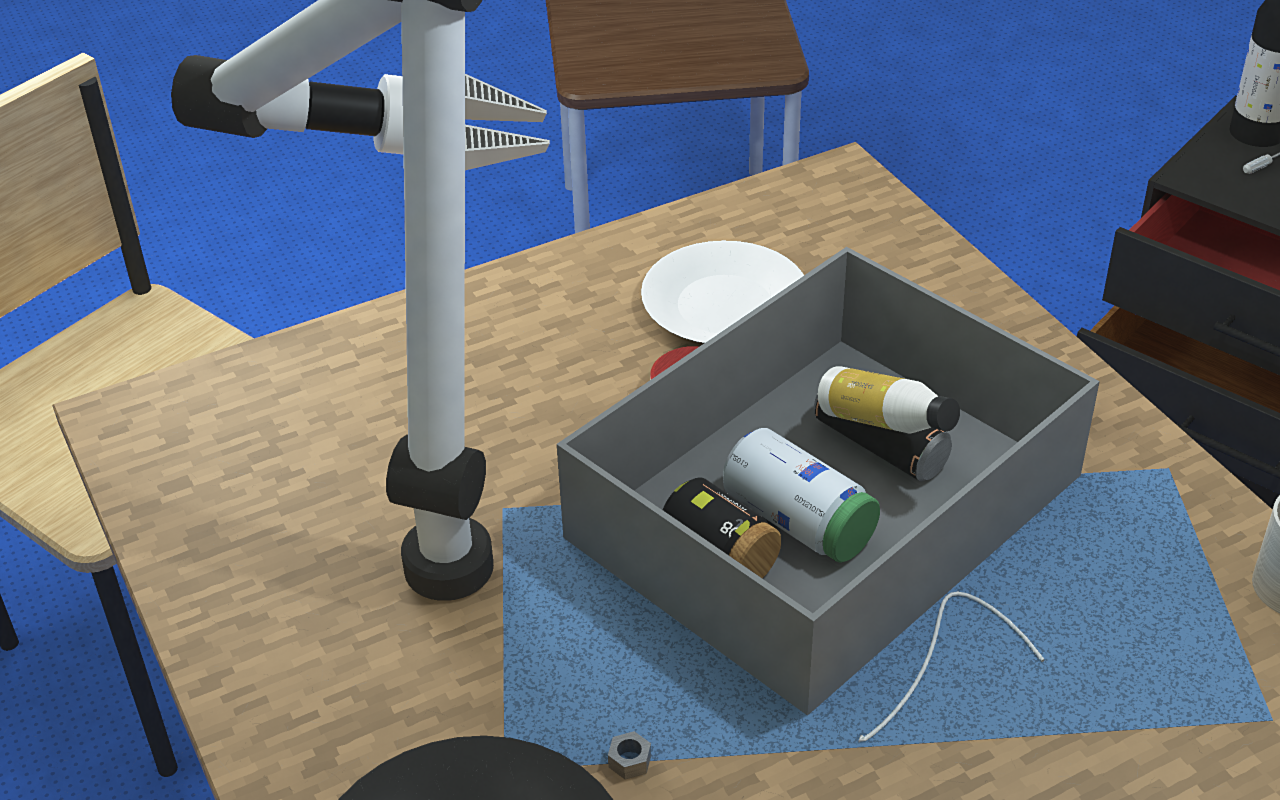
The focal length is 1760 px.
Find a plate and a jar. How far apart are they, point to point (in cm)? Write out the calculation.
Plate: at (713, 286), depth ≈ 191.8 cm
Jar: at (726, 524), depth ≈ 156.0 cm
Offset in the image plane ≈ 23.4 cm
Depth offset = 191.8 − 156.0 = 35.8 cm
Total distance = √(offset in the image plane² + depth offset²) = √(23.4² + 35.8²) = 42.8 cm
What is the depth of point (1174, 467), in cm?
169.8
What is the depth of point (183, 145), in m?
3.759
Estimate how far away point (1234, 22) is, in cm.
404.3
